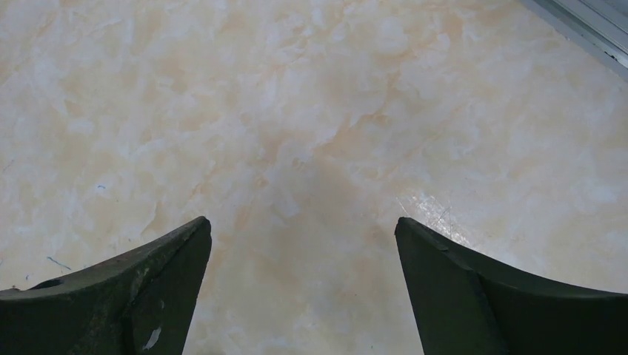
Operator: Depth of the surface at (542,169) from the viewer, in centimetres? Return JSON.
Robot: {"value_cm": 20}
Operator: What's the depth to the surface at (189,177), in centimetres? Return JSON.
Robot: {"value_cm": 24}
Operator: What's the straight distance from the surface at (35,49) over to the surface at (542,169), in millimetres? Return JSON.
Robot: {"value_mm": 415}
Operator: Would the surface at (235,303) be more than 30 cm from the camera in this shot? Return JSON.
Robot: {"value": false}
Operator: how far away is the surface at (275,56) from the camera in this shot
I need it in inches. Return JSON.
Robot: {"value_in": 9}
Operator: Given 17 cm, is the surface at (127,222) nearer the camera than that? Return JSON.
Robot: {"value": false}
